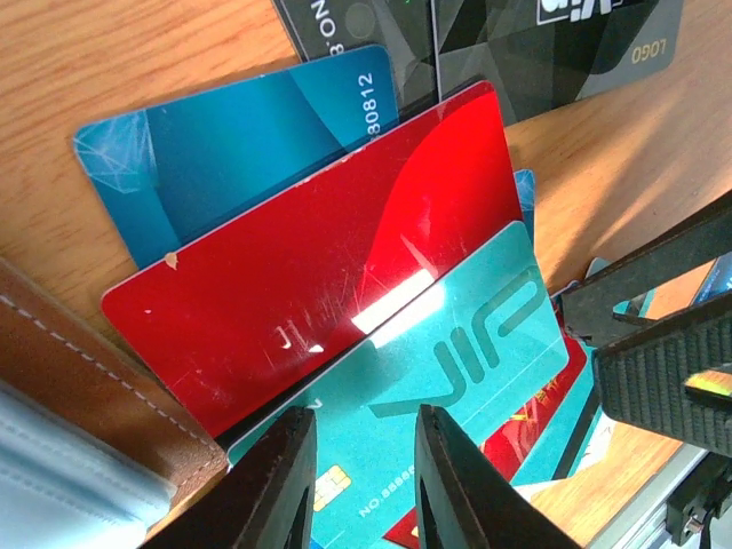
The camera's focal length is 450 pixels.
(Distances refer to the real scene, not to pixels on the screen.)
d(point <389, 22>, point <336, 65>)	13 mm
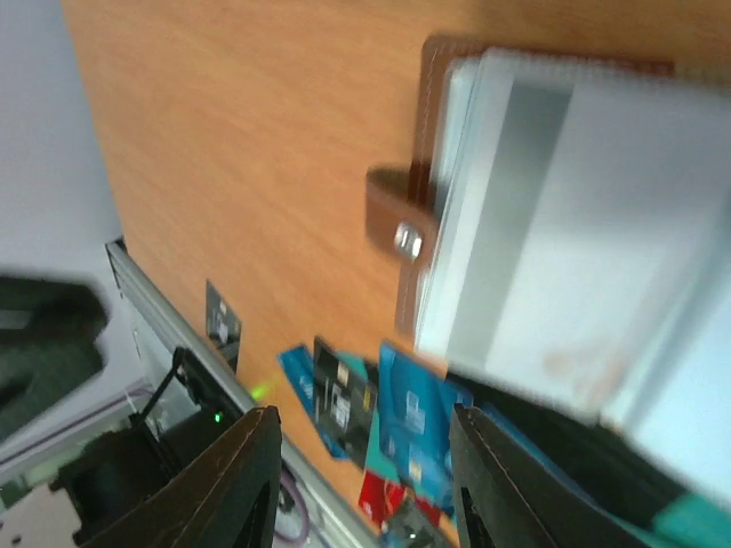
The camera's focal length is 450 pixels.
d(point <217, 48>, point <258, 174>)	66 mm
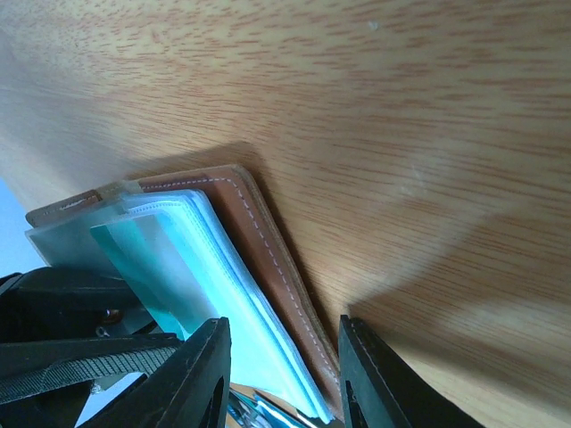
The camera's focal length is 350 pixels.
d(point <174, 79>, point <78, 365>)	96 mm
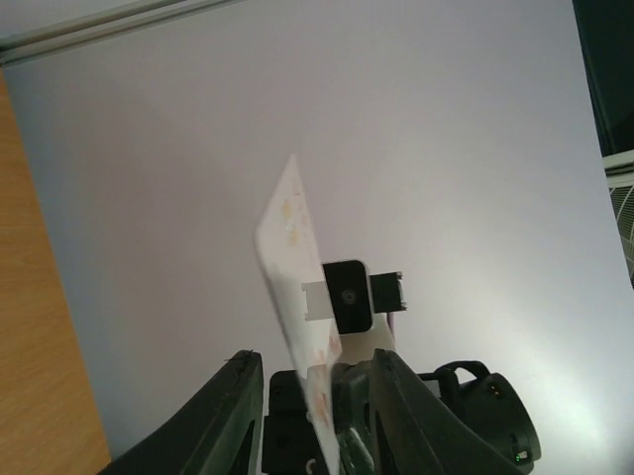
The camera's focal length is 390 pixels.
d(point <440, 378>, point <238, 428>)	156 mm
